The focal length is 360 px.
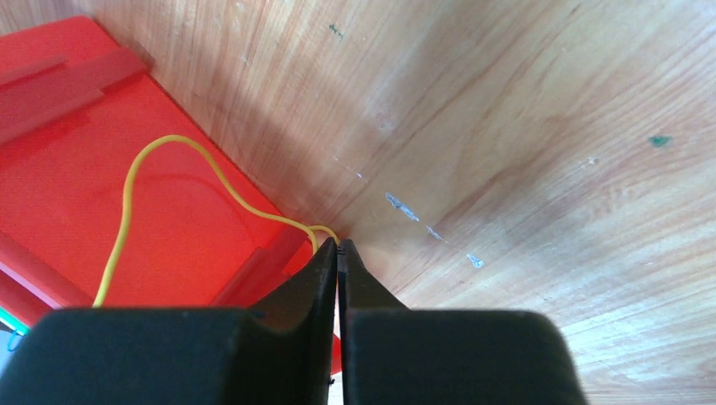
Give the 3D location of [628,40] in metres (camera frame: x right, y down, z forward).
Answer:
(0.054, -0.032, 0.071)

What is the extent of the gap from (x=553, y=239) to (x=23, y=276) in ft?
0.483

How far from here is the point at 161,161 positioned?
0.131m

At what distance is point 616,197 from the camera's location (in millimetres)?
92

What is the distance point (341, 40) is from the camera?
0.098 metres

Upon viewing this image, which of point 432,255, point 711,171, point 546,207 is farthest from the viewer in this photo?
point 432,255

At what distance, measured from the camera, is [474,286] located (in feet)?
0.449

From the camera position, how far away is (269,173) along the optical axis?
0.487ft

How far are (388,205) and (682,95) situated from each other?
0.269 feet

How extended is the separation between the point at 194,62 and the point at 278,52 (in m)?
0.038

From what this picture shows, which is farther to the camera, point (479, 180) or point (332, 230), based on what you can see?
point (332, 230)

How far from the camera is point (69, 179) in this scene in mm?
109

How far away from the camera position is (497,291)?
0.437 ft

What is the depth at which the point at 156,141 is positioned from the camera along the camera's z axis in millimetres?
129

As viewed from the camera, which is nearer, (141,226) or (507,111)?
(507,111)

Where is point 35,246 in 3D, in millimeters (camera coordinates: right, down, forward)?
(-86, 13, 97)

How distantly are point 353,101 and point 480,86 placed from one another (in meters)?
0.037
